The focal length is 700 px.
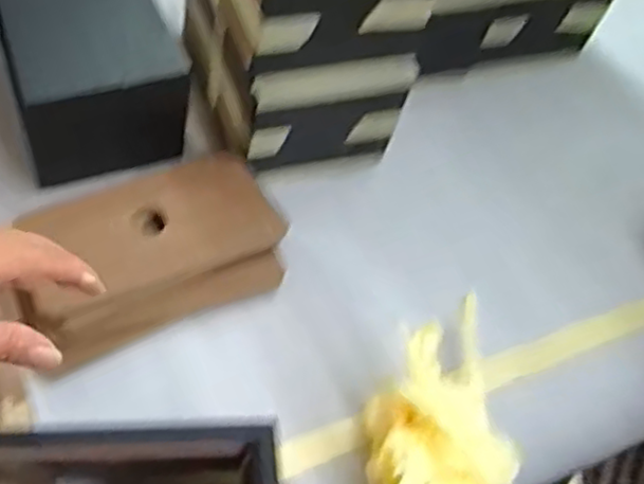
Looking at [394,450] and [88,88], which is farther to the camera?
[88,88]

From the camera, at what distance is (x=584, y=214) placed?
0.829 meters

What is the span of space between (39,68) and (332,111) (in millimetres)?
239

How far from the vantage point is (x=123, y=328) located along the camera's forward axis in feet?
1.667

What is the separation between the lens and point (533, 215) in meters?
0.850

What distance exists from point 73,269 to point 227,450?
0.118m

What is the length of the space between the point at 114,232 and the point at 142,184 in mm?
57

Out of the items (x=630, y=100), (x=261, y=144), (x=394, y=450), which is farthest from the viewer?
(x=630, y=100)

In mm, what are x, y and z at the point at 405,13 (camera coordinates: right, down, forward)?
(60, -168, 523)

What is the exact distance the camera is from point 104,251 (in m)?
0.511

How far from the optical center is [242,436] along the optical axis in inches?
14.26

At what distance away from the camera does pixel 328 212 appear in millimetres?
897

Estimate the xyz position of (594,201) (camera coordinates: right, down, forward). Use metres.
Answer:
(0.276, -0.049, 0.825)

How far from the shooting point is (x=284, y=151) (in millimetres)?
598

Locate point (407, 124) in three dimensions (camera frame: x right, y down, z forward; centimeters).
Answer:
(9.8, -14.3, 87.3)

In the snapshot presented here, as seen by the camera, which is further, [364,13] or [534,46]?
[534,46]

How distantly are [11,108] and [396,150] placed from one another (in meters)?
0.464

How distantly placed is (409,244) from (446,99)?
17.6 cm

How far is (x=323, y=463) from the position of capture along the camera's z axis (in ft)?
1.664

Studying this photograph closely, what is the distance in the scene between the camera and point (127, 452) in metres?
0.358

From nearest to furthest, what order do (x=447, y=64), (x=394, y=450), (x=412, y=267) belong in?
1. (x=394, y=450)
2. (x=447, y=64)
3. (x=412, y=267)

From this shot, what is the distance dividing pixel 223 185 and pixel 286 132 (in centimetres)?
6.9

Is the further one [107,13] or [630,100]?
[630,100]
